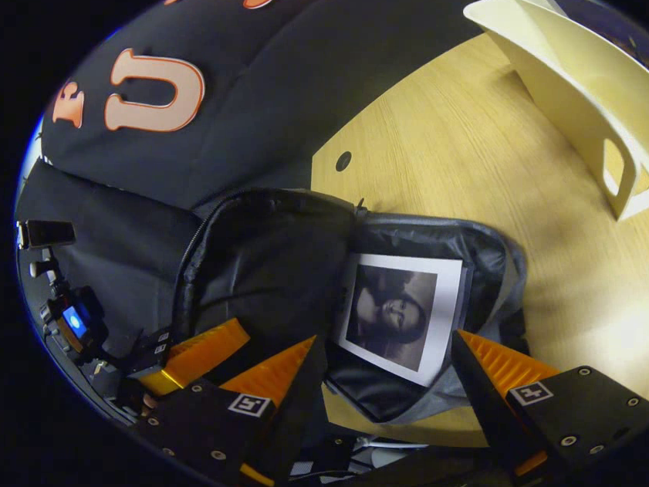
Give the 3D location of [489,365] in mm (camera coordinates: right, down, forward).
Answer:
(74, 68, 85)

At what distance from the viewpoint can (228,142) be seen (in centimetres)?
60.7

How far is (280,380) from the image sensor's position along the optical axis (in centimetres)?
10.0

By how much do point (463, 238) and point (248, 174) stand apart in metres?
0.716

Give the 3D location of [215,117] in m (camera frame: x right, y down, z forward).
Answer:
(-0.293, -0.346, 0.505)

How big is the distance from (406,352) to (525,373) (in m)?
0.219

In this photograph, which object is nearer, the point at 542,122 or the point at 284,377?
the point at 284,377

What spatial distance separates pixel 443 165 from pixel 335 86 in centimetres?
35.1

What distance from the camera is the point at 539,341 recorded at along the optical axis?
0.163 meters

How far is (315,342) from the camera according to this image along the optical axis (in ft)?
0.500

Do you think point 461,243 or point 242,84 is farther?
point 242,84

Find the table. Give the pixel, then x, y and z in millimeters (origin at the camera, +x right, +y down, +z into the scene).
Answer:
(498, 184), at (209, -84, 240)

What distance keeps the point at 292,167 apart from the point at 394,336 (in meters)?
0.666

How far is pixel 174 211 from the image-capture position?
2.742 ft

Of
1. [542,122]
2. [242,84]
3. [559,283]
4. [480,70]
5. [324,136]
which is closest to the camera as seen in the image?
[559,283]

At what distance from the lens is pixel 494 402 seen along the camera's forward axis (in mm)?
60

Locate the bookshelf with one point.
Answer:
[606, 115]

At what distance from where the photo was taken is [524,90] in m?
0.199

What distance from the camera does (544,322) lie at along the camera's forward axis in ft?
0.538
